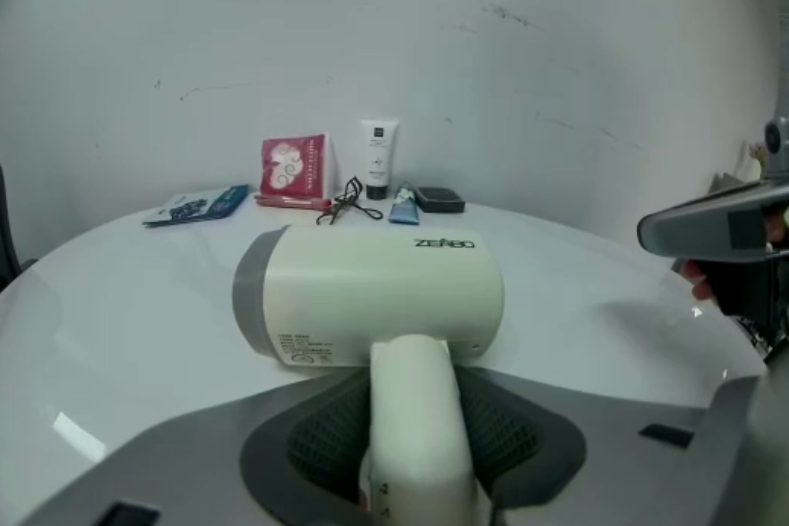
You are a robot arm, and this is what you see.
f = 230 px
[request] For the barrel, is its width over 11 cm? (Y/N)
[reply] N
